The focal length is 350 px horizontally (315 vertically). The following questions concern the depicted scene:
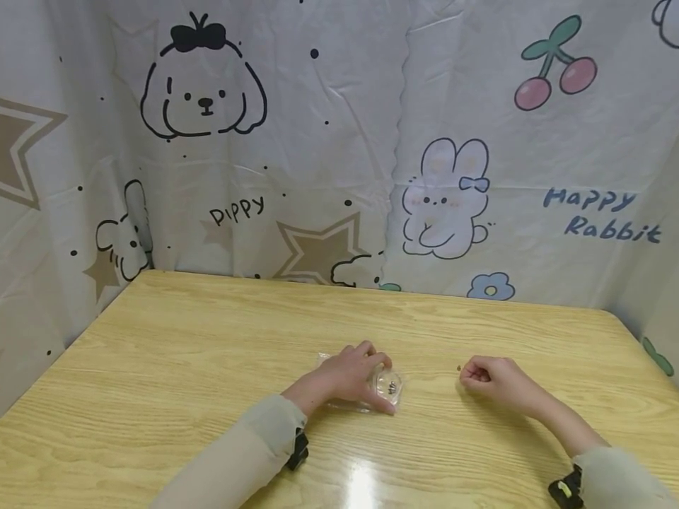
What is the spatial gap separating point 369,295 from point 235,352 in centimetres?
29.4

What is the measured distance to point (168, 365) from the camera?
54.9 cm

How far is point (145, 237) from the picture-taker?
2.449 ft

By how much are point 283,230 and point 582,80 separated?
0.545 metres

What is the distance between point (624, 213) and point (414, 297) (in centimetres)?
40.1

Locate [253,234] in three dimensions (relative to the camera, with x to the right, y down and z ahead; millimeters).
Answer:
(-173, -44, 692)

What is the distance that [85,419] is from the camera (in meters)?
0.461

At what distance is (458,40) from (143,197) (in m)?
0.638

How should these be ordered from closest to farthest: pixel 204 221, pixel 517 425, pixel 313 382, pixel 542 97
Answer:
pixel 313 382 < pixel 517 425 < pixel 542 97 < pixel 204 221

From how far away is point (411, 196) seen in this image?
2.108ft

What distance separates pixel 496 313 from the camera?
0.712m

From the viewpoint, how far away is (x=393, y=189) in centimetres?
63.1

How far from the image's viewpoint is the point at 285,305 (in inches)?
26.86

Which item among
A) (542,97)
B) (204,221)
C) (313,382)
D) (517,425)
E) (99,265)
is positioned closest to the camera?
(313,382)

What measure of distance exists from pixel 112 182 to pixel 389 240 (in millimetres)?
540

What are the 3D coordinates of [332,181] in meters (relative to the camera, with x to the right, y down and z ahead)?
(-0.013, -0.145, 0.617)

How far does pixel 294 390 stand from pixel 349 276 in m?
0.350

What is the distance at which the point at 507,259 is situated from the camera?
2.297 feet

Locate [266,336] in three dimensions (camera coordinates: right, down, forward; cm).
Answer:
(-13.1, 16.2, 61.2)

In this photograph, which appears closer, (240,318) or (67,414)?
(67,414)

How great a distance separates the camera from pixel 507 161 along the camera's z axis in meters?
0.605

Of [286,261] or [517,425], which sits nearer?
[517,425]

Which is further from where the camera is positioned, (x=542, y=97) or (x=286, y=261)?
(x=286, y=261)
